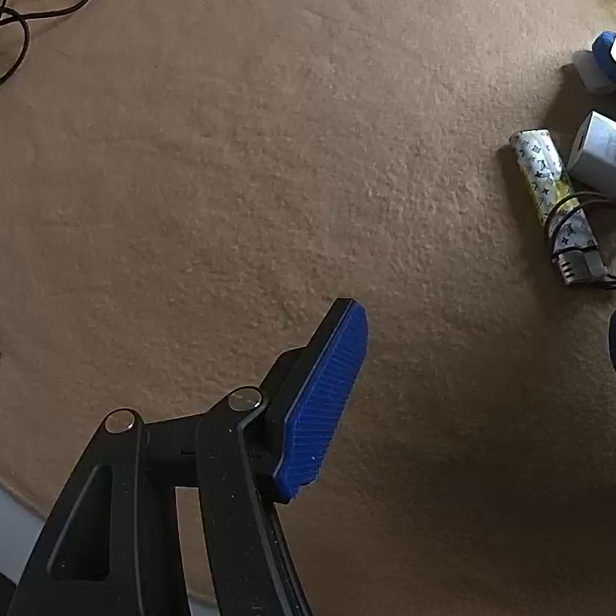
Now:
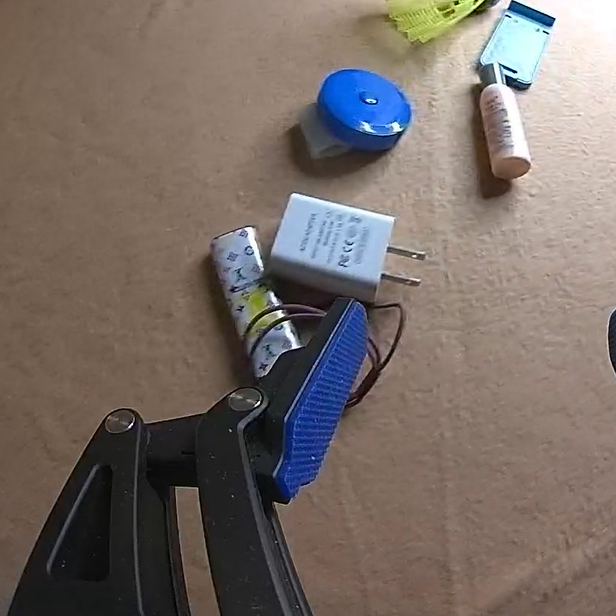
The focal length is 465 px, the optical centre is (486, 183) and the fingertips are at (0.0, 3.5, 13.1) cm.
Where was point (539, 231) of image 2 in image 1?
out of view
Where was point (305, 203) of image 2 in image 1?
[603, 120]
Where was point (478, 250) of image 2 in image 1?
out of view
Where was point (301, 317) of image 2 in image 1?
[600, 205]
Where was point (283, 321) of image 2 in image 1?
[582, 207]
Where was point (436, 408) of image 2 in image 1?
out of view
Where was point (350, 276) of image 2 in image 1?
out of view
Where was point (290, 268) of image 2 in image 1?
[597, 165]
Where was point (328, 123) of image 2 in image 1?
[602, 67]
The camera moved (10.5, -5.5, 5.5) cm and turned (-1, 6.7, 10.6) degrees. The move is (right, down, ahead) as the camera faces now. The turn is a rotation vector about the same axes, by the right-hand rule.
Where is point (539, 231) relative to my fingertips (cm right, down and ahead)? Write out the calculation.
Same point in image 1: out of view, so can't triangulate
Estimated depth ≈ 24.2 cm
Right of the camera = (x − centre x) × depth ÷ focal length = (539 − 486) × 24.2 ÷ 465 = 2.8 cm
Down from the camera = (y − centre y) × depth ÷ focal length = (231 − 183) × 24.2 ÷ 465 = 2.5 cm
From the fingertips = (right, down, depth) − fingertips = (2.8, 2.5, 24.2) − (0.0, 3.5, 13.1) = (2.8, -1.0, 11.1) cm
Between the fingers? no
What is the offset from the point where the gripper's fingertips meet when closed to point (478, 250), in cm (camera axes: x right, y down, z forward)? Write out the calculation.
Same point in image 1: out of view, so can't triangulate
Estimated depth ≈ 22.7 cm
Right of the camera = (x − centre x) × depth ÷ focal length = (478 − 486) × 22.7 ÷ 465 = -0.4 cm
Down from the camera = (y − centre y) × depth ÷ focal length = (250 − 183) × 22.7 ÷ 465 = 3.3 cm
From the fingertips = (right, down, depth) − fingertips = (-0.4, 3.3, 22.7) − (0.0, 3.5, 13.1) = (-0.4, -0.2, 9.6) cm
Between the fingers? no
